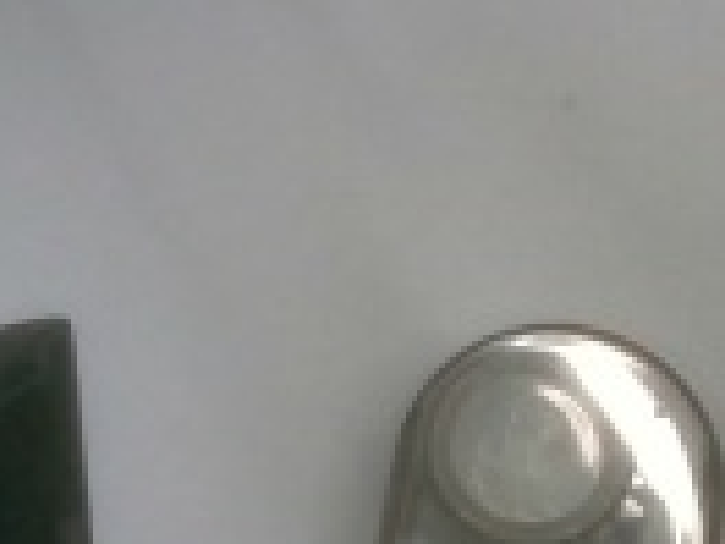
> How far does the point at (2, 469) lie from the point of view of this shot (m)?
0.082 meters
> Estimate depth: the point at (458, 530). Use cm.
14.3 centimeters
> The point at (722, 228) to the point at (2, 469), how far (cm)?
12.5 centimeters
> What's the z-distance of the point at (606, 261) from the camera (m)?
0.176 meters
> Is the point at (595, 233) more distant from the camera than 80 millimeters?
Yes
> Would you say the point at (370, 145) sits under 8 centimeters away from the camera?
No
